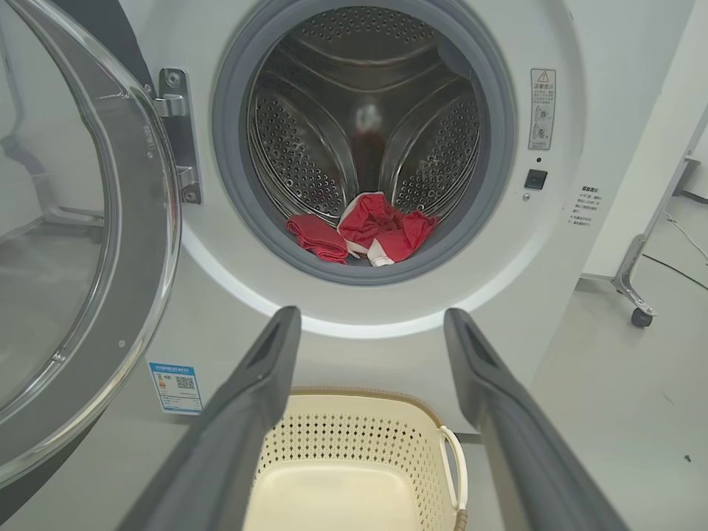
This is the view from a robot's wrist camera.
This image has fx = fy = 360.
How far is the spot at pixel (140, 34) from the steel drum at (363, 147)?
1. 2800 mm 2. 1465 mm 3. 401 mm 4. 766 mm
3

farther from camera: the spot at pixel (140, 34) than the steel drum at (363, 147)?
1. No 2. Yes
1

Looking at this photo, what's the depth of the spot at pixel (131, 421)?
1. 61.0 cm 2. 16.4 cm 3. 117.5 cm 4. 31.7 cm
1

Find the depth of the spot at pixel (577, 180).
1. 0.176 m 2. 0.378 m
2

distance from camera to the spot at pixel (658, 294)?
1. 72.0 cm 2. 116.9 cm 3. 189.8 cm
2

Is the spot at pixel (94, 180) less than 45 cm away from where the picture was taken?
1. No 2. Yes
2

